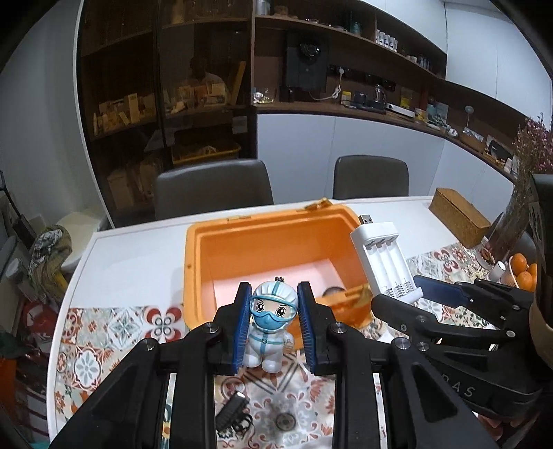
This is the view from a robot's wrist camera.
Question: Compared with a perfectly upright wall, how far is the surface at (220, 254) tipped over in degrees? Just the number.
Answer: 1

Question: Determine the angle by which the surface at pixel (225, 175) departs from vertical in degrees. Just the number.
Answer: 24

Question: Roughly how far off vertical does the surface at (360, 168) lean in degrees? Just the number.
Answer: 24

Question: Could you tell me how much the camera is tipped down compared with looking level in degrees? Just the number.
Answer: 38

